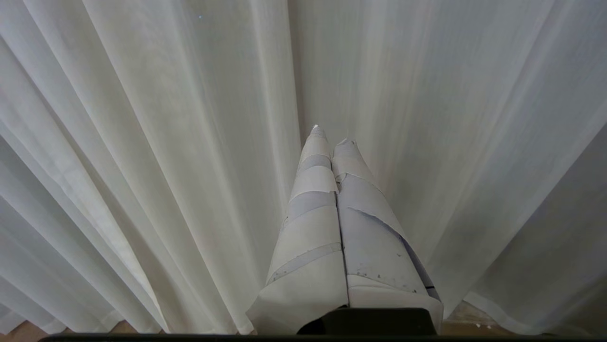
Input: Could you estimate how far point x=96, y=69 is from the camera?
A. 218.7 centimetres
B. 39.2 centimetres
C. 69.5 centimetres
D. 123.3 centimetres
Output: B
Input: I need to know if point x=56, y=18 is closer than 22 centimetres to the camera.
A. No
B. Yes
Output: A
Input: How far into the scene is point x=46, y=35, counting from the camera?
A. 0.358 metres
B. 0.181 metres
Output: A
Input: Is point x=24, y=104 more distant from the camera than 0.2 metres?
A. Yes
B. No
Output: A
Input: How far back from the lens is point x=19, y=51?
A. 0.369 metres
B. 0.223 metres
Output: A
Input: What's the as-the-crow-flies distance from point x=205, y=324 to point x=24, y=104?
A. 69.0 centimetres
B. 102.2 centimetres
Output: A
